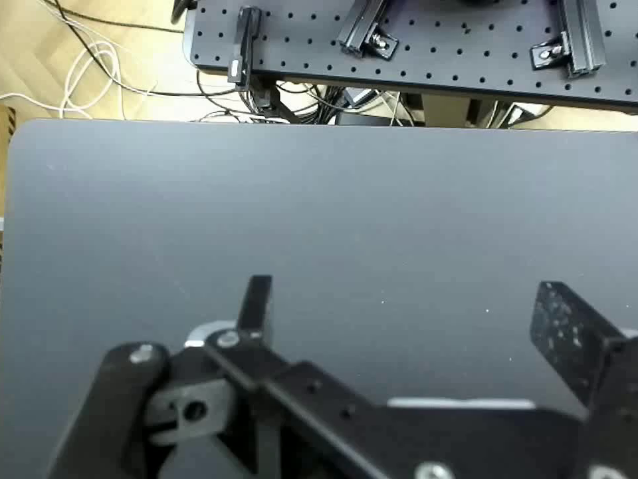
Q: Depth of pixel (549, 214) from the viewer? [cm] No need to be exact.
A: Pixel (549, 214) sits about 55 centimeters away.
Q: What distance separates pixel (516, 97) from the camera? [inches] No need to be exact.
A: It's roughly 22 inches from the lens.
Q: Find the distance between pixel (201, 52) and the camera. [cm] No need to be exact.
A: Close to 65 centimeters.
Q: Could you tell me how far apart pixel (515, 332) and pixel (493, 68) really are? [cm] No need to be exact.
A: It's about 30 centimeters.
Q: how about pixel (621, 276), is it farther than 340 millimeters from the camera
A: yes
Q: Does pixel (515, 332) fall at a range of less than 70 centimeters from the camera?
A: yes
